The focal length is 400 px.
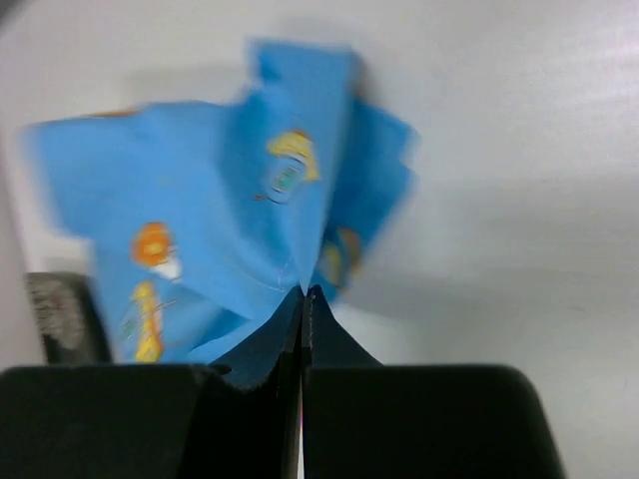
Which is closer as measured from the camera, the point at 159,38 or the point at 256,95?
the point at 256,95

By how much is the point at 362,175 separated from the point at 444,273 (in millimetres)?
66

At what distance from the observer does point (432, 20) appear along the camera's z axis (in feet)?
0.596

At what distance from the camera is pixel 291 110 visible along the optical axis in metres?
0.194

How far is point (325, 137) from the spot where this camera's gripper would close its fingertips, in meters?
0.079

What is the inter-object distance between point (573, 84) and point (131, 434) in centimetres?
18.5

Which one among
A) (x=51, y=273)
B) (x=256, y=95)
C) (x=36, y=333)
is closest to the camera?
(x=256, y=95)

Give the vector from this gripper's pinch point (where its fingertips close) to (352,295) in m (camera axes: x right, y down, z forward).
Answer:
(0.024, 0.013, 0.092)

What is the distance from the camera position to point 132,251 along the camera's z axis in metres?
0.242

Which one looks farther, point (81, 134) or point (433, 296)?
point (81, 134)

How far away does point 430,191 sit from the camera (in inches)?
7.80

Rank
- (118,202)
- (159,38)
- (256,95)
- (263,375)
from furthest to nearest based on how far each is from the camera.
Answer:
1. (159,38)
2. (118,202)
3. (256,95)
4. (263,375)

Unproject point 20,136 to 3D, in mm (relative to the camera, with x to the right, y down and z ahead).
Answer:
(-430, -152, 557)

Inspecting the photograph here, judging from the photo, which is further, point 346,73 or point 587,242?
point 346,73

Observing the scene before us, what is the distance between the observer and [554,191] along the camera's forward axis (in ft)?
0.541

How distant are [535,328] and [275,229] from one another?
0.130 metres

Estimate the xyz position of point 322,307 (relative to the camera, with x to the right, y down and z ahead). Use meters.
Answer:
(0.000, 0.019, 0.118)

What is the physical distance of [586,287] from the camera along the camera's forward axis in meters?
0.164

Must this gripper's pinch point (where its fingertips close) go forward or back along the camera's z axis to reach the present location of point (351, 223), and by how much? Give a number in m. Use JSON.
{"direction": "forward", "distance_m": 0.059}

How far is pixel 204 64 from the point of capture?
0.285 m

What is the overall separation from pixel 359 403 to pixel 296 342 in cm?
6.3

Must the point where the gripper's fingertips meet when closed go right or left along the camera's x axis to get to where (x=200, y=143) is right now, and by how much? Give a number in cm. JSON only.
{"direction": "left", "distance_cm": 5.8}

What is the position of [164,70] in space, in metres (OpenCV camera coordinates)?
(-0.127, -0.139, 0.317)

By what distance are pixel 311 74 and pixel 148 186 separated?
114 mm

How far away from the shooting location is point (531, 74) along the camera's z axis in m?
0.161

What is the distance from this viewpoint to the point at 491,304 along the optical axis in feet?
0.626

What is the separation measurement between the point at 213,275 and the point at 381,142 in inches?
4.42
